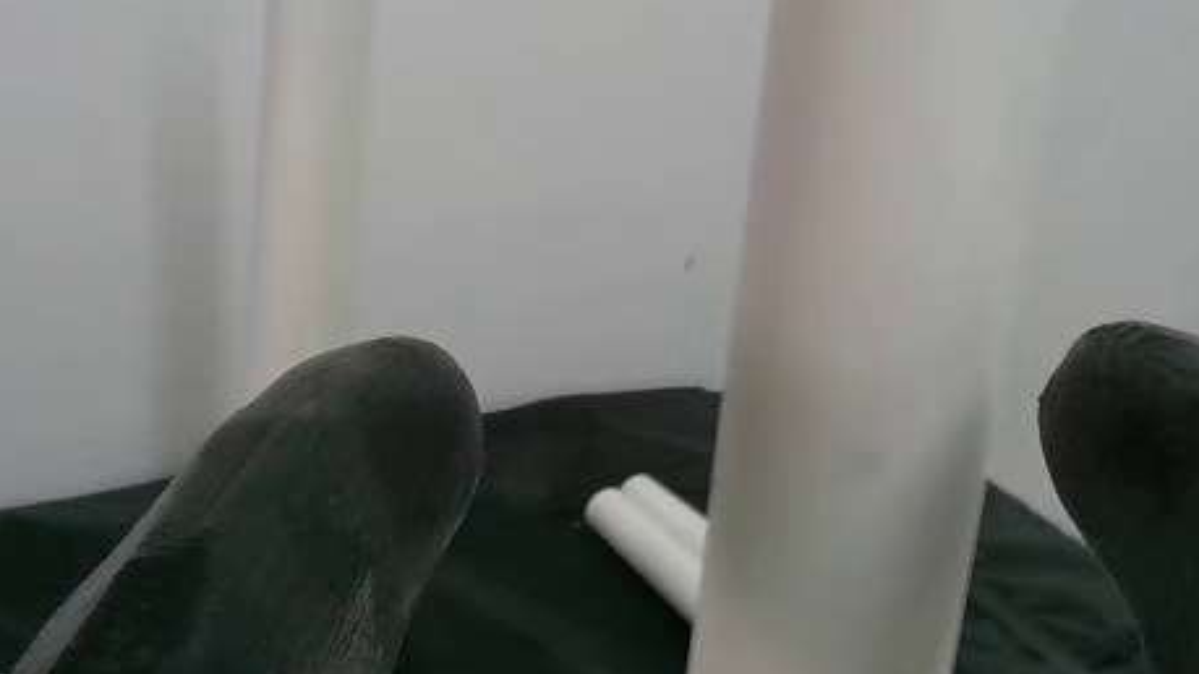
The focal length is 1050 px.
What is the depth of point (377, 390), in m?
0.09
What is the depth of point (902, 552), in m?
0.10
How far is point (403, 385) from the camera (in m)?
0.09
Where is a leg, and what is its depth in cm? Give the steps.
Pixel: (871, 353)
Edges: (738, 307), (1008, 341)
Apparent size = √((1008 - 738)² + (341 - 307)²) = 272 px
True size ≈ 2.6 cm
Depth = focal length · true size / apparent size = 1050 · 2.6 / 272 = 10.0 cm
